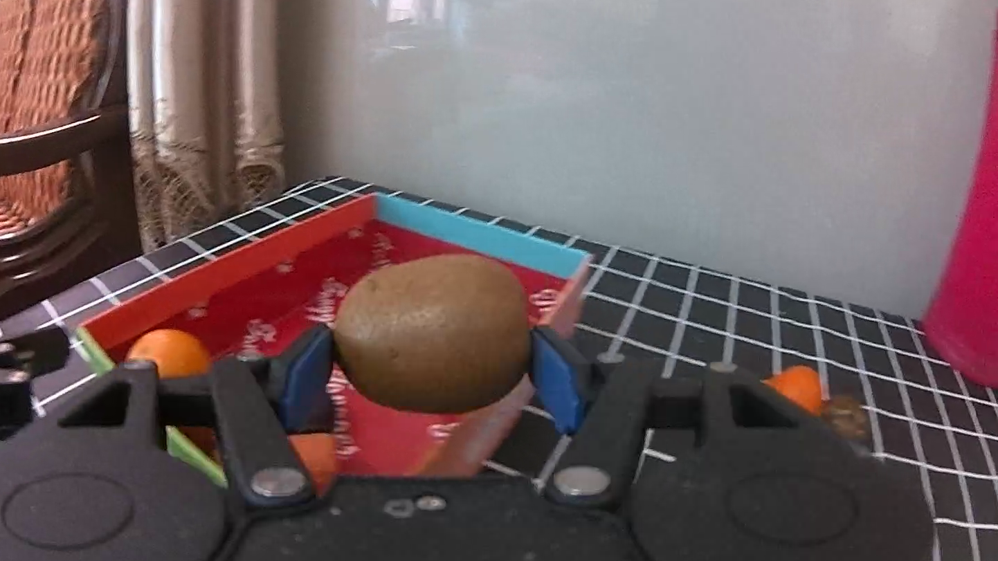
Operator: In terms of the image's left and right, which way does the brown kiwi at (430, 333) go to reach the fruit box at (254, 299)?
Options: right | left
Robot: left
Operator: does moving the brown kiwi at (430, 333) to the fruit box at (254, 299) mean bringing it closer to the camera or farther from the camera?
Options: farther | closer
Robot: farther
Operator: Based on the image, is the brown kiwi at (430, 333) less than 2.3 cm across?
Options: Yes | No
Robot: No
